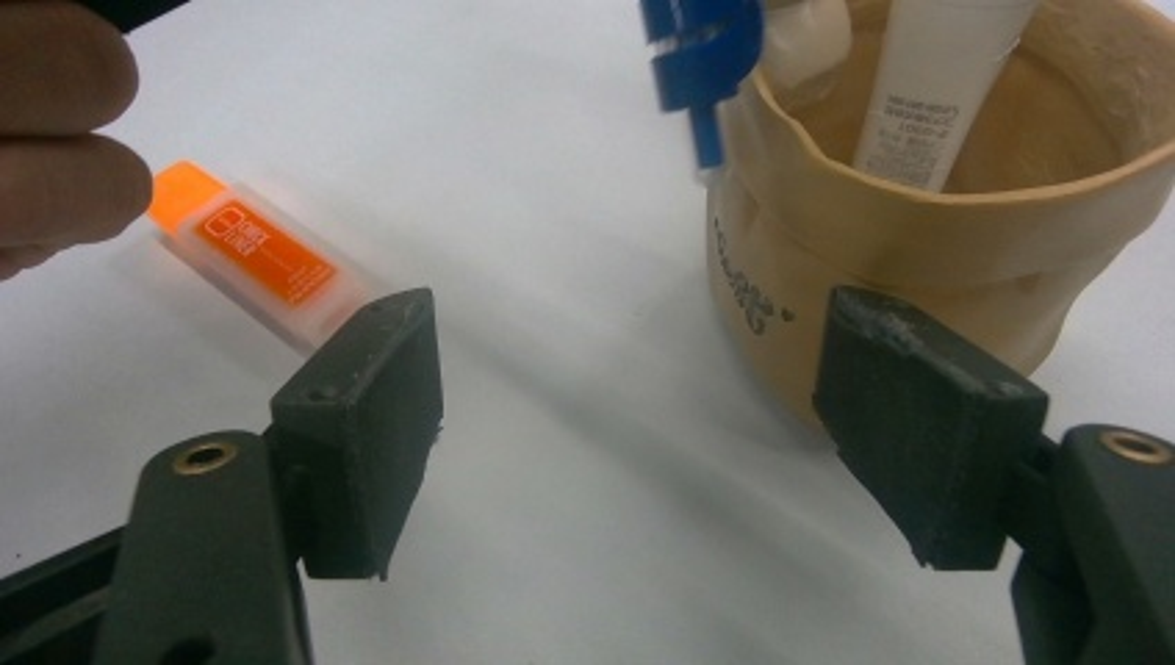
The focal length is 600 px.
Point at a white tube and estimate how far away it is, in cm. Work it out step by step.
Position in the image: (943, 84)
Edges: (876, 69), (986, 96)
Size in the image = √((986 - 876)² + (96 - 69)²) = 113 px
Actual size ≈ 2.1 cm
Depth = focal length × actual size / size in the image = 600 × 2.1 / 113 = 11.2 cm
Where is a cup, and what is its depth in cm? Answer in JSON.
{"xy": [968, 236], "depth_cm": 8.5}
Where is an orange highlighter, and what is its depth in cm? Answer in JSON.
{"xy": [256, 256], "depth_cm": 19.5}
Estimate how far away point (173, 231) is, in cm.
21.4
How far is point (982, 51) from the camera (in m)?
0.109
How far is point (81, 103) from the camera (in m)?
0.086
